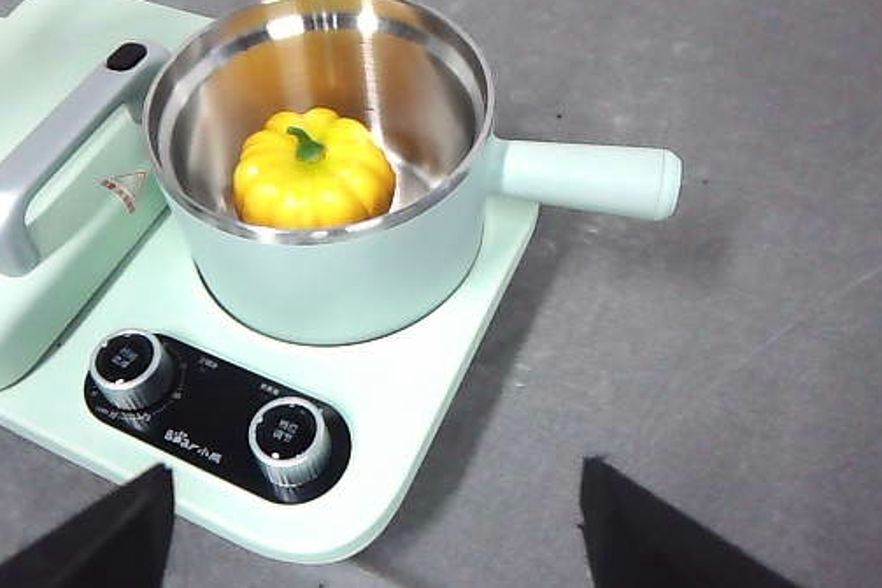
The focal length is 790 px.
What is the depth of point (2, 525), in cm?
39.6
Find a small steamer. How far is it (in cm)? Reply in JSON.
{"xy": [323, 264], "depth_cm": 32.4}
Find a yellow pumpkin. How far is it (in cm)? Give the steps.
Pixel: (312, 169)
Edge pixels: (234, 174), (390, 164)
Span in pixels = √((390 − 234)² + (174 − 164)²) = 156 px
Physical span ≈ 7.6 cm
Depth = focal length × physical span ÷ span in pixels = 790 × 7.6 ÷ 156 = 38.5 cm
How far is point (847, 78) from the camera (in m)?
0.534
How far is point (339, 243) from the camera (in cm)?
31.4
